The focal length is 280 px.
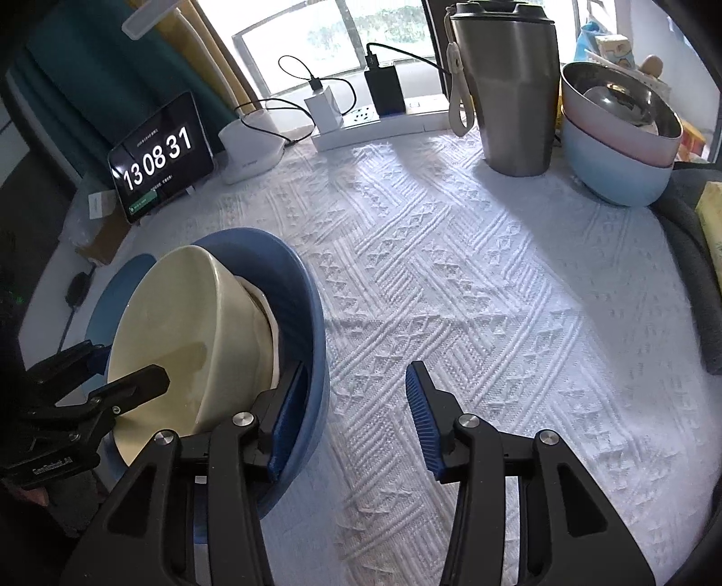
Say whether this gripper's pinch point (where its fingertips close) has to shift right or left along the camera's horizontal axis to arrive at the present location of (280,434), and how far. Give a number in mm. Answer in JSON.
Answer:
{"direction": "left", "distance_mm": 24}

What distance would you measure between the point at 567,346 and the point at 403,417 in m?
0.108

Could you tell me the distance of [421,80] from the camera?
1330 mm

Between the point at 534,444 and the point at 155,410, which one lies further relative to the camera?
the point at 155,410

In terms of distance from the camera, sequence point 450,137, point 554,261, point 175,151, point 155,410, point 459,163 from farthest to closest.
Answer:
point 175,151 > point 450,137 > point 459,163 > point 554,261 > point 155,410

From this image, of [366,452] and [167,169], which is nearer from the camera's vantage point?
[366,452]

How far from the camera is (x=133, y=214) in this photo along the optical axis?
1.345 ft

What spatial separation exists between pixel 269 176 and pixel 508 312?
0.331 m

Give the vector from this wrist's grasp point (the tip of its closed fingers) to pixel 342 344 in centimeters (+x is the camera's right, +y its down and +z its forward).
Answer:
(-1.1, -0.4, 5.1)

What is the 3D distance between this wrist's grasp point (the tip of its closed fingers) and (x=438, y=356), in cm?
5.4

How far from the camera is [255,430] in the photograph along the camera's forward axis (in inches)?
2.88

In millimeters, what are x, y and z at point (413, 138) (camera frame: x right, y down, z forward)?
(66, -186, 288)

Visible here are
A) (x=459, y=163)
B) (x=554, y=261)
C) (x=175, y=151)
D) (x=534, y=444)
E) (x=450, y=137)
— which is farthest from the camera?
(x=175, y=151)

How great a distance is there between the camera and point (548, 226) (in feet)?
0.578

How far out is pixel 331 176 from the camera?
0.294 meters

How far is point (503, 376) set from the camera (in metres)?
0.137

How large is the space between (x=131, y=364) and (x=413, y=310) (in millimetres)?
195

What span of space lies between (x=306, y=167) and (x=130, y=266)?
266 mm

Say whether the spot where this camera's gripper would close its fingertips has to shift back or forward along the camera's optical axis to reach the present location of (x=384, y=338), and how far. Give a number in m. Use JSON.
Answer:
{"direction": "forward", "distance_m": 0.045}

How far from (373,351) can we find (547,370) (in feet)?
0.355

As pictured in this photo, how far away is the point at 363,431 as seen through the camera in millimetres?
146

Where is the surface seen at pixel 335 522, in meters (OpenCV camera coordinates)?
(-0.013, 0.130, 0.118)

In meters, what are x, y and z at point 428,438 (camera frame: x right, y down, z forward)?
(0.023, 0.047, 0.080)

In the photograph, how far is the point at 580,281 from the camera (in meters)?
0.145

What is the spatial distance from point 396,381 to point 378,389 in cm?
1.2

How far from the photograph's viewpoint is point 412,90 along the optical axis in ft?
4.527
